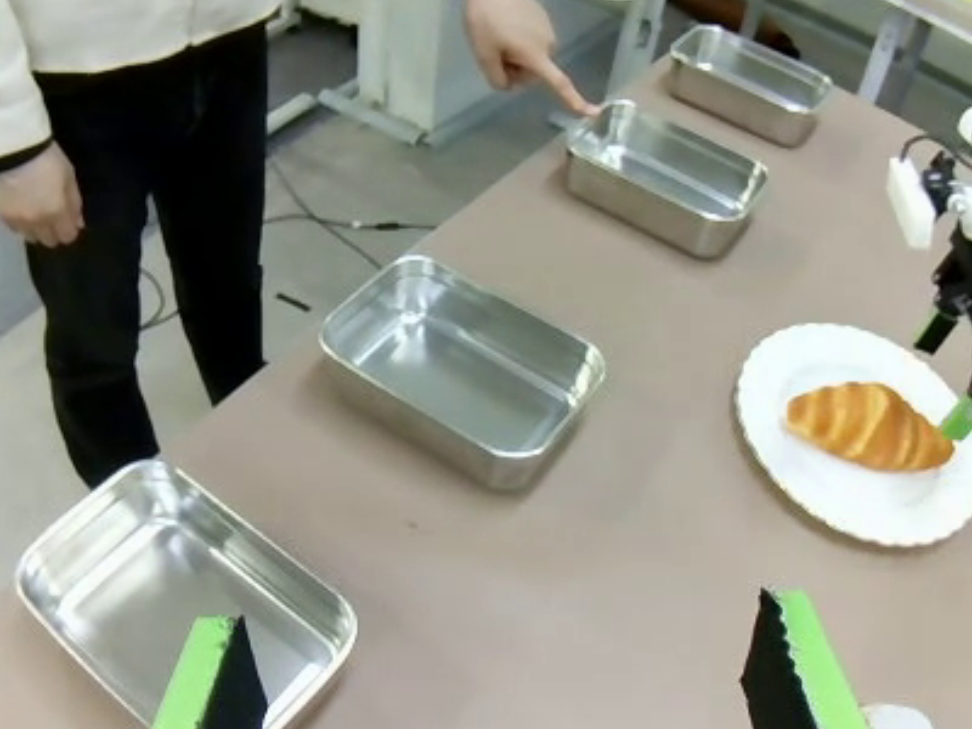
Vertical direction of the round white plate at (919, 509) from the container at (462, 370) in the frame: down
The horizontal direction the bread at (861, 424) must move in the image to reach the container at (462, 370) is left.
Horizontally in the image, the container at (462, 370) is, relative to the round white plate at (919, 509), to the left.
